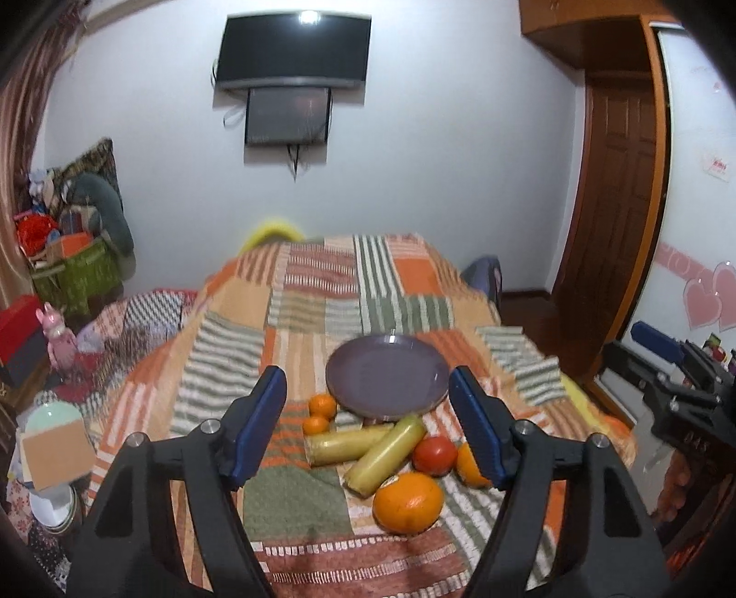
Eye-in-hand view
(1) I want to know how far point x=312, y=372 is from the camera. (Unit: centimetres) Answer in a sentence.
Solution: The depth is 42.9 centimeters.
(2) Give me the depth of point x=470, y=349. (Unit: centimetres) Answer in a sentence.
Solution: Its depth is about 49.6 centimeters.
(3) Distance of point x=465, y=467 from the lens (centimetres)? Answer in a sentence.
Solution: It's about 25.4 centimeters away.
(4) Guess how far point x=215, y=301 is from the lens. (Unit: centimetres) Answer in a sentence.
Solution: The depth is 49.3 centimeters.
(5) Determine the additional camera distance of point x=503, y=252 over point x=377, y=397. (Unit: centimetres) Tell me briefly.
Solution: Something like 143.7 centimeters.
